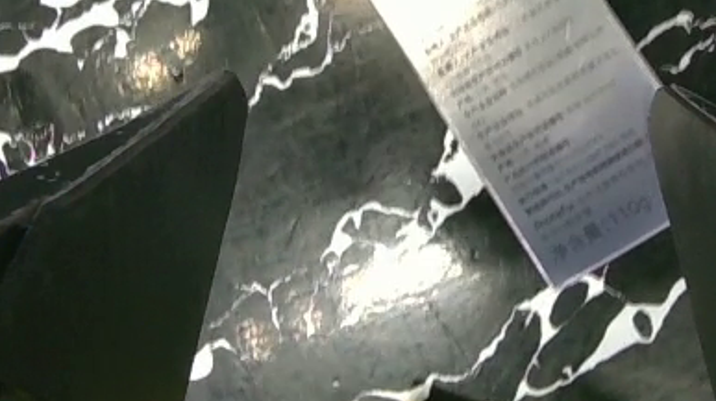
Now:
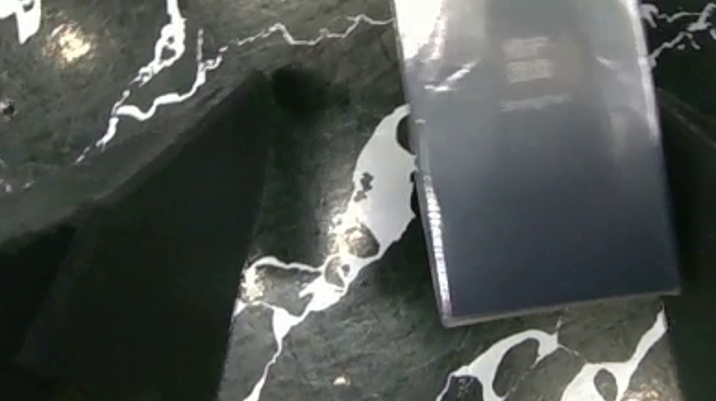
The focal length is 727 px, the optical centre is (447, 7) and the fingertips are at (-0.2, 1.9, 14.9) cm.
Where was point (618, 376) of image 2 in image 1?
[653, 316]
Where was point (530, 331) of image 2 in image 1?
[581, 275]
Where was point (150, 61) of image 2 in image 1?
[290, 43]
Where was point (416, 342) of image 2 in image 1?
[487, 278]
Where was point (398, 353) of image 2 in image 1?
[473, 287]
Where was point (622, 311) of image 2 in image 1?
[659, 260]
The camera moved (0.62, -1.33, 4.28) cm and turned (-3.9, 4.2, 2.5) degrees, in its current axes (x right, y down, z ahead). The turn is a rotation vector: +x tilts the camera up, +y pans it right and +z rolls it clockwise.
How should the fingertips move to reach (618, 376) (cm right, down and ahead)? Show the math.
Same point in image 1: (653, 316)
Lens distortion: small
Without the rotation = (653, 316) rotated by (3.9, -4.2, -2.5) degrees = (604, 247)
Shift in y = 247 − 376 = -129 px
Pixels from centre = 247 − 7 = 240 px
Depth = (focal length × move down − pixels from centre × move ahead) ÷ shift = (727 × (-1.33) − 240 × 4.28) ÷ (-129) = (-966.91 − 1027.2) ÷ (-129) = -1994.11 ÷ (-129) = 15.5 cm
Right of the camera = (x − centre x) × depth ÷ focal length = (618 − 447) × 15.5 ÷ 727 = 3.6 cm
Down from the camera = (y − centre y) × depth ÷ focal length = (376 − 7) × 15.5 ÷ 727 = 7.9 cm
From the fingertips = (right, down, depth) − fingertips = (3.6, 7.9, 15.5) − (-0.2, 1.9, 14.9) = (3.8, 6.0, 0.6) cm
Would closing now pinch that exact spot? no
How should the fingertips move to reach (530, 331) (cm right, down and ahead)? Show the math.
Same point in image 1: (581, 275)
Lens distortion: small
Without the rotation = (581, 275) rotated by (3.9, -4.2, -2.5) degrees = (534, 213)
Shift in y = 213 − 331 = -118 px
Pixels from centre = 213 − 7 = 206 px
Depth = (focal length × move down − pixels from centre × move ahead) ÷ shift = (727 × (-1.33) − 206 × 4.28) ÷ (-118) = (-966.91 − 881.68) ÷ (-118) = -1848.59 ÷ (-118) = 15.7 cm
Right of the camera = (x − centre x) × depth ÷ focal length = (530 − 447) × 15.7 ÷ 727 = 1.8 cm
Down from the camera = (y − centre y) × depth ÷ focal length = (331 − 7) × 15.7 ÷ 727 = 7.0 cm
From the fingertips = (right, down, depth) − fingertips = (1.8, 7.0, 15.7) − (-0.2, 1.9, 14.9) = (2.0, 5.1, 0.8) cm
Would closing now pinch that exact spot? no
